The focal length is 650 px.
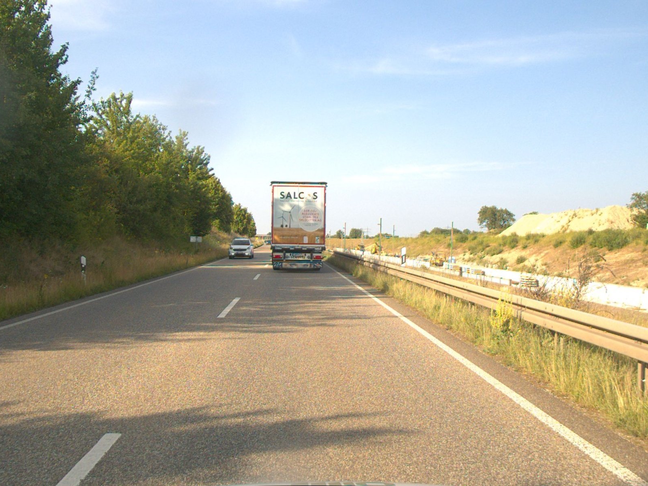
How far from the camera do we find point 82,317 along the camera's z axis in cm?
1310

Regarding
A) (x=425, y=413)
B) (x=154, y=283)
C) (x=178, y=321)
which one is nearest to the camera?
(x=425, y=413)

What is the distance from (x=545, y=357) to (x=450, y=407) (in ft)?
6.89

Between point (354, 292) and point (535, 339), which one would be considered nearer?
point (535, 339)

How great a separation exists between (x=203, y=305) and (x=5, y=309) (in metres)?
4.35

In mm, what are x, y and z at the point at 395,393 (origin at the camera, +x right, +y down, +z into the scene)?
(734, 1471, 6735)

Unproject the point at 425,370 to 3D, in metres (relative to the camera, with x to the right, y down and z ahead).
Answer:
(1.23, 1.47, 7.95)

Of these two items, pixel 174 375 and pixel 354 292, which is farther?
pixel 354 292

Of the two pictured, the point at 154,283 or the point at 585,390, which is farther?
the point at 154,283

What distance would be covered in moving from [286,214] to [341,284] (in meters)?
7.06

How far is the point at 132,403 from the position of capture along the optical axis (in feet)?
20.2

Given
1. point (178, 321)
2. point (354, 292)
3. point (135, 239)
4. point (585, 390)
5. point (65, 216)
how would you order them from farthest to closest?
1. point (135, 239)
2. point (65, 216)
3. point (354, 292)
4. point (178, 321)
5. point (585, 390)

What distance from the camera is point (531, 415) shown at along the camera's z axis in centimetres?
589

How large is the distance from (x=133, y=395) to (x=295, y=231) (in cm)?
2315

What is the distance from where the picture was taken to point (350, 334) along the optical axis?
10823mm

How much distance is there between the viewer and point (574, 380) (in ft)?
22.4

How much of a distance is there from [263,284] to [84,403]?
16.4 m

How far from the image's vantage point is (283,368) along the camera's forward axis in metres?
7.96

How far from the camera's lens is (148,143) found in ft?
167

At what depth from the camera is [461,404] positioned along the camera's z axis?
20.7ft

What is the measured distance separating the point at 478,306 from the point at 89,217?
26973 millimetres

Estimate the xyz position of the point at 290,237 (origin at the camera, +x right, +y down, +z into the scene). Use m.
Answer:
(-1.52, -0.21, 29.66)

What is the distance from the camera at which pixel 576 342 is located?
7.92 m
